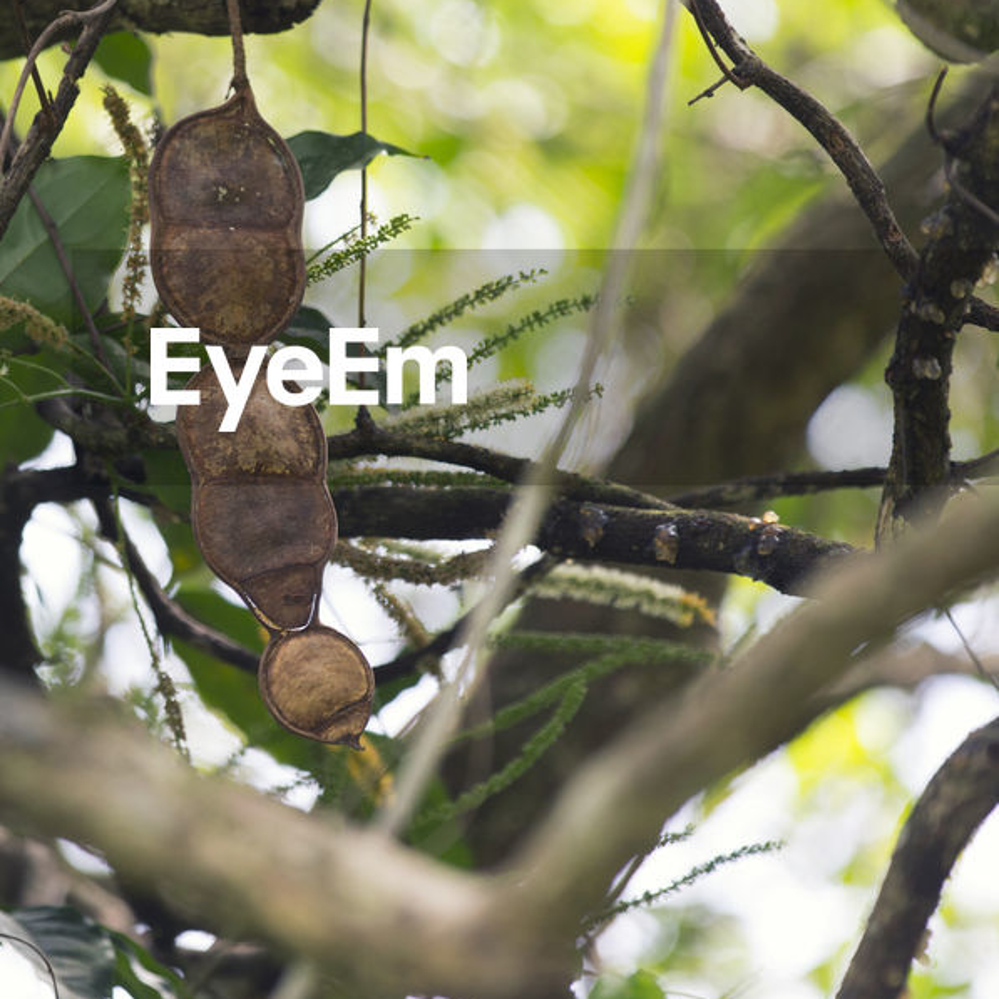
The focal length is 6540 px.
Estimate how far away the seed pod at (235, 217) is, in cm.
379.9
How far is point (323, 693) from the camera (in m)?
3.74
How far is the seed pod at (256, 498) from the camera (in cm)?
379.0
